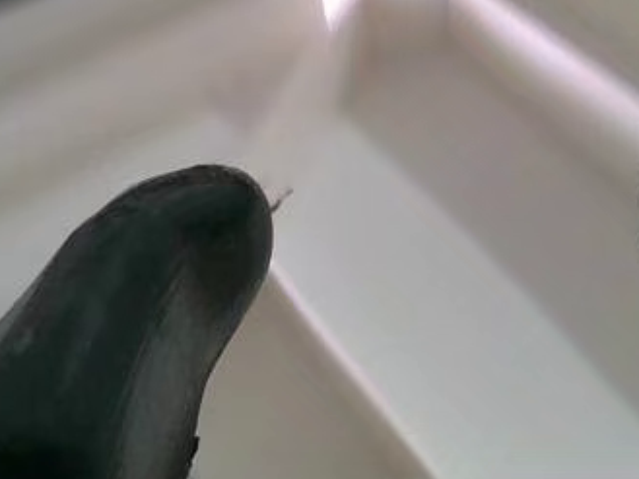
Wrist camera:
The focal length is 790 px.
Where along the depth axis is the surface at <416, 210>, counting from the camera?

24.9 cm.

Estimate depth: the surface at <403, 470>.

20.7 cm.

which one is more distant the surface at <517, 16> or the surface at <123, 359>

The surface at <517, 16>.

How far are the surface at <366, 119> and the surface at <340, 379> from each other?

9.9 cm.

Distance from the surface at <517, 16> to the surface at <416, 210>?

9.0 cm.

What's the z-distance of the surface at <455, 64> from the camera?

29.4 cm.

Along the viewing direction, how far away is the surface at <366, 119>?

27.8 cm.

